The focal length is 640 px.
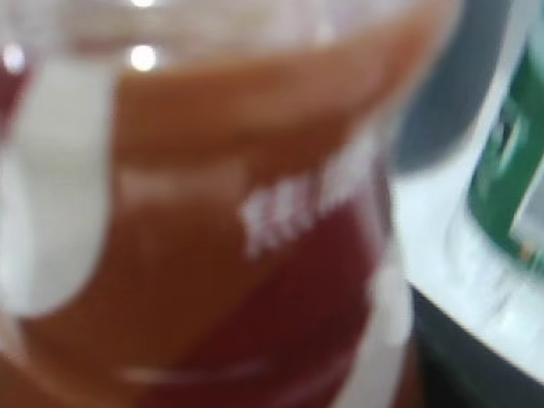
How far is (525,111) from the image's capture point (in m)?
0.160

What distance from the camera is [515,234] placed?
16.9 cm

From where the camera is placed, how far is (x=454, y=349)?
3.56 inches

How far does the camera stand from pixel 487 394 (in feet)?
0.263

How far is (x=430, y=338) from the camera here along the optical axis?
3.67 inches

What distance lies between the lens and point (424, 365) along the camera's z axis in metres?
0.090

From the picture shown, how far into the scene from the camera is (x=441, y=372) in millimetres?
85

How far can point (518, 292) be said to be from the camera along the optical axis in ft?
0.592
